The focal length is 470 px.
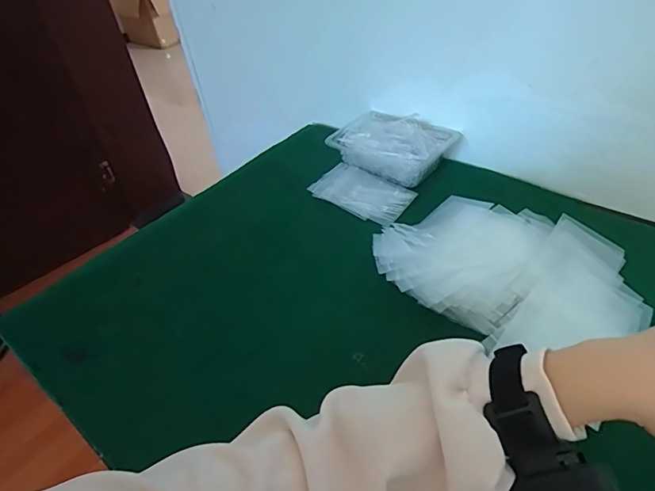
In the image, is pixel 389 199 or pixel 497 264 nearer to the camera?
pixel 497 264

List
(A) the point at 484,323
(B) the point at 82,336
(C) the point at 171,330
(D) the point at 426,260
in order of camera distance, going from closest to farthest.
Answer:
(A) the point at 484,323 → (D) the point at 426,260 → (B) the point at 82,336 → (C) the point at 171,330

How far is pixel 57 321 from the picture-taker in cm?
58.9

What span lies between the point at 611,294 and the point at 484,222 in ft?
0.51

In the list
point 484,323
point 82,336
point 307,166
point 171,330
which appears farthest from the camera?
point 307,166

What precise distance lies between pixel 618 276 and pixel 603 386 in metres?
0.30

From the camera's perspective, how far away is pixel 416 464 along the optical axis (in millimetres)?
304

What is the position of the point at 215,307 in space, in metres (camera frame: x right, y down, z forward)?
(-0.167, 0.093, 0.693)

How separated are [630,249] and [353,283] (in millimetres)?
386

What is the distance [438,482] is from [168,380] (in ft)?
1.67

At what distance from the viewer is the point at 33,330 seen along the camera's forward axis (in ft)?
1.90

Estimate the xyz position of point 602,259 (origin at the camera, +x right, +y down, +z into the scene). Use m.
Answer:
(0.314, 0.016, 0.533)

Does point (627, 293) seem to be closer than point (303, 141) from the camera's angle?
Yes

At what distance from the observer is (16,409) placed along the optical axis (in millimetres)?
1365

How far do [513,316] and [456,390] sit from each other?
20.8cm

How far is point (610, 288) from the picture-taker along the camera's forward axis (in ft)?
1.65

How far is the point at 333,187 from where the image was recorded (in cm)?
69.5

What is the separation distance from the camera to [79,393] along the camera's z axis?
0.64m

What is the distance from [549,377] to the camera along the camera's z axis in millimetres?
286

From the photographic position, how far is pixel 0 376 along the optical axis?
1432 millimetres

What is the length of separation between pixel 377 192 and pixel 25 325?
0.49 meters

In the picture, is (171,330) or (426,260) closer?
(426,260)

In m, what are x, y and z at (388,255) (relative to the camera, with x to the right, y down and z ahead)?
(0.073, 0.012, 0.554)
